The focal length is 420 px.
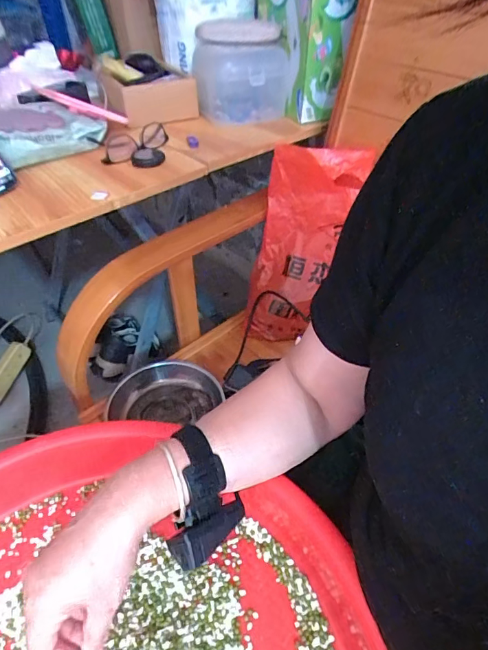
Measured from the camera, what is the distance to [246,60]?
726mm

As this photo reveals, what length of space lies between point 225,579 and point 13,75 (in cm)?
98.4

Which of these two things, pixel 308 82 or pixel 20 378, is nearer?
pixel 308 82

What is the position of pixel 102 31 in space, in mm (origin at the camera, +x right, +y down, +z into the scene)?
(-347, -721, 1021)

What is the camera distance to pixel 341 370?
1.116 feet

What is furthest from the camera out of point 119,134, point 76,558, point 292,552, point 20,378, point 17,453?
point 20,378

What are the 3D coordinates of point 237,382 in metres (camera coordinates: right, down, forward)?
(-0.011, 0.094, 0.682)

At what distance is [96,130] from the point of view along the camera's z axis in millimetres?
693

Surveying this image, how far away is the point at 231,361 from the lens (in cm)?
80.5

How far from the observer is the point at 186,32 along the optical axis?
0.776 m

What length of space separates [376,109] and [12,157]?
571 millimetres

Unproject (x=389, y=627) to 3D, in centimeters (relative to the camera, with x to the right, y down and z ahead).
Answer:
(9.8, 20.4, 28.1)

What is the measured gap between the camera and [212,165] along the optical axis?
67.0cm

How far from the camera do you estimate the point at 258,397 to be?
0.393 meters

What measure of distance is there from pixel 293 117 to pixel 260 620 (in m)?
0.782

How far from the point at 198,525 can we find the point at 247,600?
3.70 inches

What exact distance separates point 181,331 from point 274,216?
278 millimetres

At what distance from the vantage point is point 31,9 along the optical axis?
1.733 m

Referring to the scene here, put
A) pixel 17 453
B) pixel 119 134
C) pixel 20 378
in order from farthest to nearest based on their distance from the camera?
1. pixel 20 378
2. pixel 119 134
3. pixel 17 453

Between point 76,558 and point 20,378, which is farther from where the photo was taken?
point 20,378

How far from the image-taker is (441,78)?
620mm

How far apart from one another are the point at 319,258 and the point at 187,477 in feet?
1.669

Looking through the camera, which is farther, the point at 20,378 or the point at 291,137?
the point at 20,378
